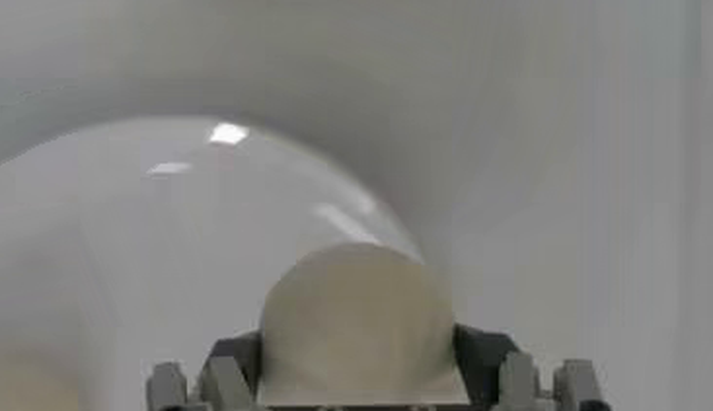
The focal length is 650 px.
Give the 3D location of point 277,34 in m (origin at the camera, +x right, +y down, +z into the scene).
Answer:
(-0.047, -0.101, 0.377)

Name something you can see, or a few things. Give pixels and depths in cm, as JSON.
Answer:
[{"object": "held baozi", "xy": [357, 322], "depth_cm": 22.8}]

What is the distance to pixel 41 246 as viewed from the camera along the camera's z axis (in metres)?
0.316

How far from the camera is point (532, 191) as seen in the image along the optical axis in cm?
44.4

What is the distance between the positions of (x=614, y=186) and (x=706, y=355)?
0.151 meters

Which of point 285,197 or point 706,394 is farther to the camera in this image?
point 706,394

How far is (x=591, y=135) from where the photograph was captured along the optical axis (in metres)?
0.461

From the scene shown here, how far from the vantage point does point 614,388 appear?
47.1 cm

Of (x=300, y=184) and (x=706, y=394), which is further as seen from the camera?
(x=706, y=394)

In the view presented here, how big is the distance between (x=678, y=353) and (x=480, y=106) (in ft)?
0.811

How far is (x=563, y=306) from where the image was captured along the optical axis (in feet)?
1.488

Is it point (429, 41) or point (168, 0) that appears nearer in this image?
point (168, 0)

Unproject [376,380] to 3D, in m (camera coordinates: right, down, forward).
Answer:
(0.007, 0.059, 0.220)

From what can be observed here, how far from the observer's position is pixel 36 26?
1.074 ft

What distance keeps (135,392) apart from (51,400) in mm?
41

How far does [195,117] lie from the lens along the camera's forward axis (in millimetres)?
326

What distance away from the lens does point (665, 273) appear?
19.18 inches

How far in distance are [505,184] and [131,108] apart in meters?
0.242
